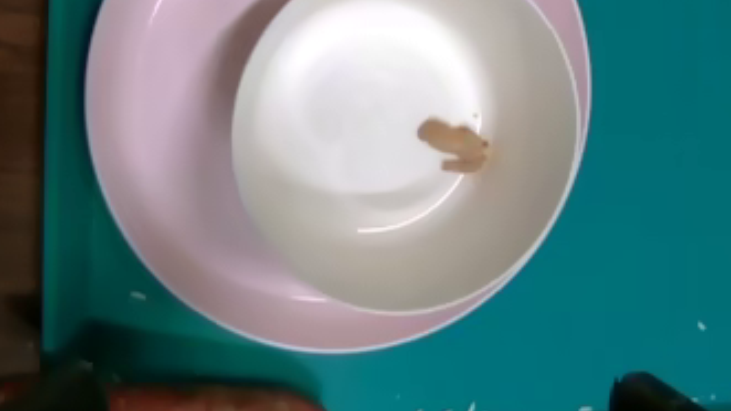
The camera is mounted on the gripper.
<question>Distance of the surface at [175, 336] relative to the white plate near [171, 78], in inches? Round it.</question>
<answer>Roughly 4 inches in a straight line.</answer>
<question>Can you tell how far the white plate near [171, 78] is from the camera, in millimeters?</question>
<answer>About 249 millimeters from the camera.</answer>
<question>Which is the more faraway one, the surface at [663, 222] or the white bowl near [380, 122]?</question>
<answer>The surface at [663, 222].</answer>
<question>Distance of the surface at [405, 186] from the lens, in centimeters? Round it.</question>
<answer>Approximately 28 centimeters.</answer>
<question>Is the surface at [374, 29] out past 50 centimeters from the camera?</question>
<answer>no</answer>
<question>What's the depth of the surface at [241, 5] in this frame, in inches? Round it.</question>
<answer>Somewhere near 10 inches.</answer>
